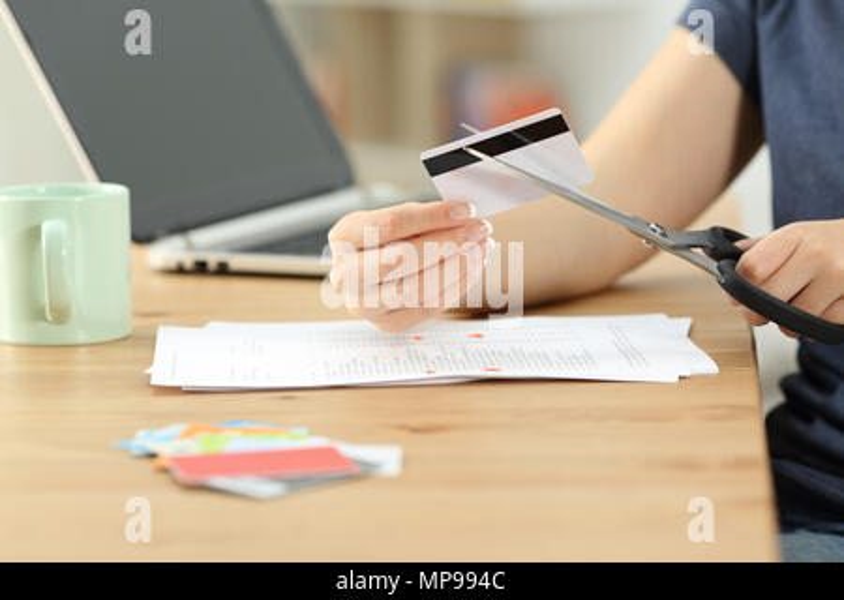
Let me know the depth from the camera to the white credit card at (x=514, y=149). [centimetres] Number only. 96.1
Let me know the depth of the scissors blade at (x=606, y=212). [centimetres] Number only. 97.2
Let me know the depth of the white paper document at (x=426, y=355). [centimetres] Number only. 100.2
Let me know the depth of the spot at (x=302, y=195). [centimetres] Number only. 141.9
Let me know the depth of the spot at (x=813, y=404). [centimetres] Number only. 110.5
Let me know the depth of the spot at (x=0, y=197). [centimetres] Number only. 102.9
